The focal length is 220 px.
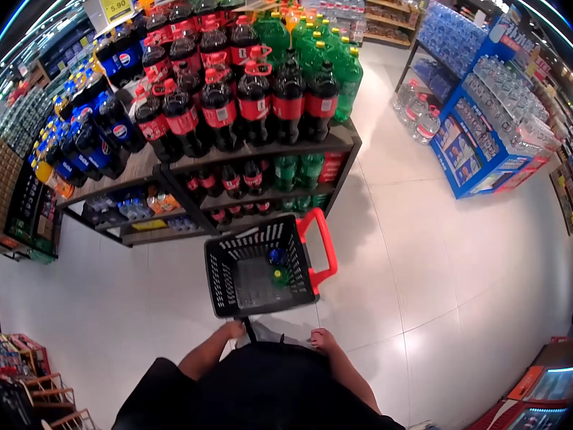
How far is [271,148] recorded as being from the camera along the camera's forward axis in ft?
2.575

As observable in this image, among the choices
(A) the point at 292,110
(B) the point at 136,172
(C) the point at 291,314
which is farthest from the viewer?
(C) the point at 291,314

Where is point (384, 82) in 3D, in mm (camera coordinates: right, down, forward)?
(1264, -1716, 2262)

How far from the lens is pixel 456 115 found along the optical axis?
145.0 centimetres

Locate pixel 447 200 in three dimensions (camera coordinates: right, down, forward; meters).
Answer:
(1.590, -0.148, 1.747)

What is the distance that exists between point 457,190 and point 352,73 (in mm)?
1738

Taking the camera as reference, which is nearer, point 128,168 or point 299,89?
point 299,89

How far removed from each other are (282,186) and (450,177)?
5.722 feet

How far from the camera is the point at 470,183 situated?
1509mm

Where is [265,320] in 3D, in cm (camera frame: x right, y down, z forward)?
(-13.0, 64.5, 124.3)

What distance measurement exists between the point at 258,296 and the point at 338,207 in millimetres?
856

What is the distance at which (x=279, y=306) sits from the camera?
1.241 meters

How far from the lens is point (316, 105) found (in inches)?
24.75

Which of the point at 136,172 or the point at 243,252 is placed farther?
the point at 243,252

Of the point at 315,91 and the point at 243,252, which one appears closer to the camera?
the point at 315,91

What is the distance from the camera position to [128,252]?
136.0 centimetres

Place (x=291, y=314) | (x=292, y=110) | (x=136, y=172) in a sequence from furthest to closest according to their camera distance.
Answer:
1. (x=291, y=314)
2. (x=136, y=172)
3. (x=292, y=110)

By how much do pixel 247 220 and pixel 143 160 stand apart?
74.5 centimetres

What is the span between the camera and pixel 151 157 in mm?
746

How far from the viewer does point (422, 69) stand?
1640mm

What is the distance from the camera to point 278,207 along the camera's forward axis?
4.611 ft

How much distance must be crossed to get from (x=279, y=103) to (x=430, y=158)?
1.964m

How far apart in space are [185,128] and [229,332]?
62.9 cm
